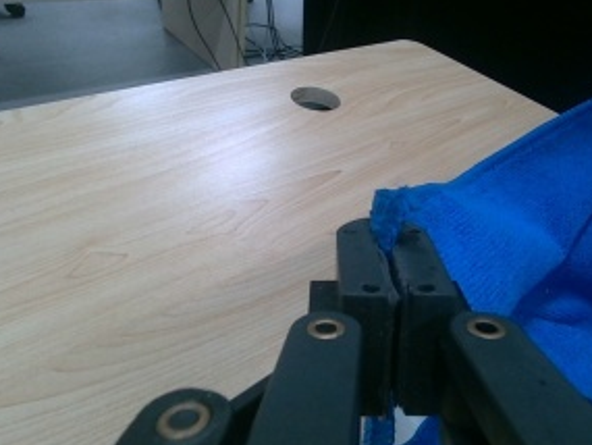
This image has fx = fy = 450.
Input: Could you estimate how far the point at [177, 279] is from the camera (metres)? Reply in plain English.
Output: I'd say 0.26 metres.
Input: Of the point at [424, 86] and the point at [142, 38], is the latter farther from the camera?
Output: Yes.
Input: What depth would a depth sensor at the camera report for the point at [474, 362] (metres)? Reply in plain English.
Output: Roughly 0.06 metres from the viewpoint.
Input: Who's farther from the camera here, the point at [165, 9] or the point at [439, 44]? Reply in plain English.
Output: The point at [165, 9], it's more distant.
